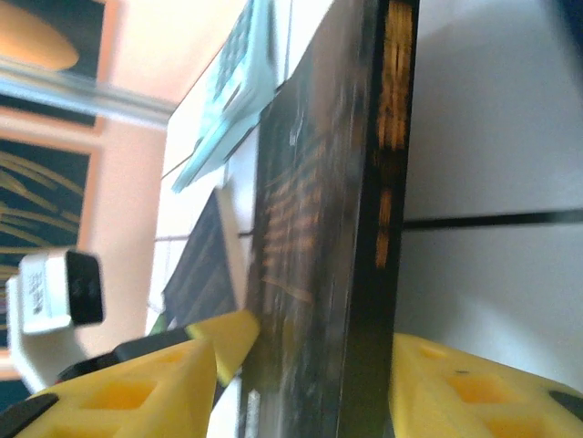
distance from camera to point (429,206)	128 millimeters.
point (429,206) / point (373,324) distance	65 millimeters.
estimated depth of point (279,290)	151 millimeters.
